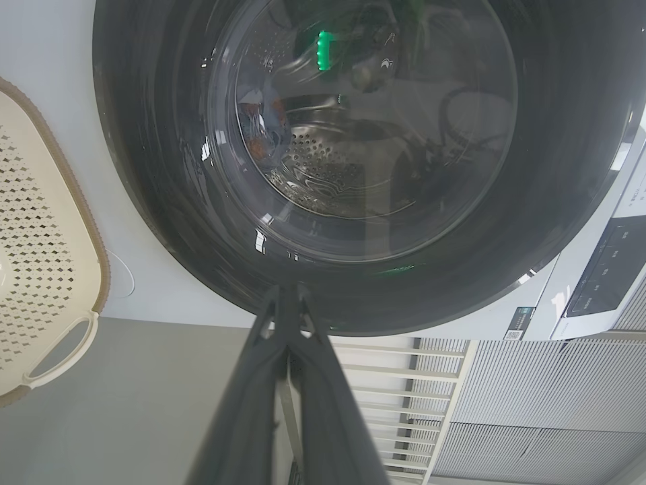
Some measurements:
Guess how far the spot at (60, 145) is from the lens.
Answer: 354 millimetres
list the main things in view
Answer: washing machine, cream basket, dark gripper, white rack
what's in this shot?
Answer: A wrist-camera view, turned sideways, of a front-load washing machine with a dark round glass door, a cream perforated basket beside it and a dark gripper in front.
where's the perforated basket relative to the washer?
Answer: next to the round door, on the image's left
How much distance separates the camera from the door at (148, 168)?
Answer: 325 millimetres
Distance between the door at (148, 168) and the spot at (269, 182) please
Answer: 135 millimetres
